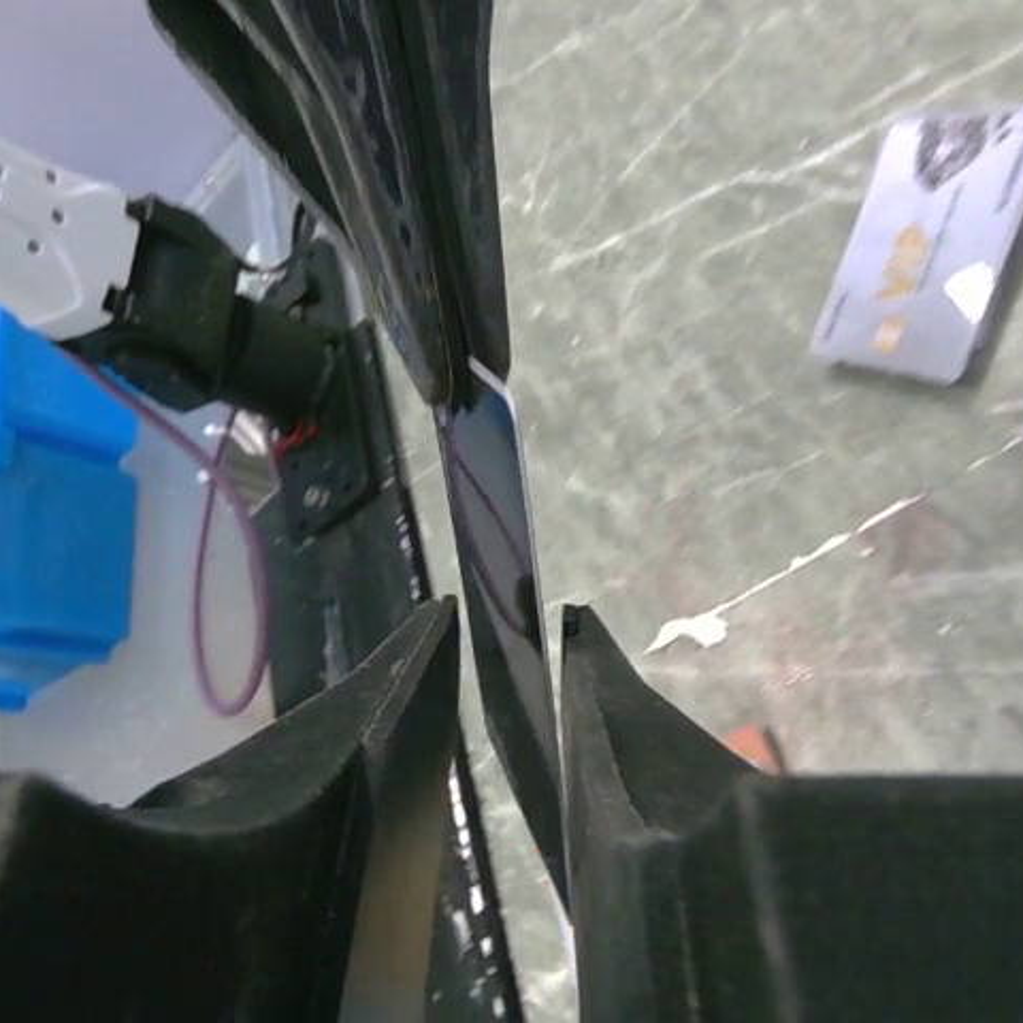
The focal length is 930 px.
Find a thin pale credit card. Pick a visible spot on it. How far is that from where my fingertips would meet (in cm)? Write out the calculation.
Where the fingertips would meet: pixel (505, 623), depth ~ 14.9 cm
Thin pale credit card: pixel (960, 160), depth ~ 31.0 cm
Ahead = object depth - fingertip depth = 31.0 - 14.9 = 16.1 cm
Right of the fingertips ~ 14.7 cm
Down from the fingertips ~ -13.6 cm
Total distance = sqrt(ahead**2 + right**2 + down**2) = sqrt(16.1**2 + 14.7**2 + (-13.6)**2) = 25.7 cm
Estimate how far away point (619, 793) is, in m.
0.074
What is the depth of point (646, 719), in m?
0.095
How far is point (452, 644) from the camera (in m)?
0.131
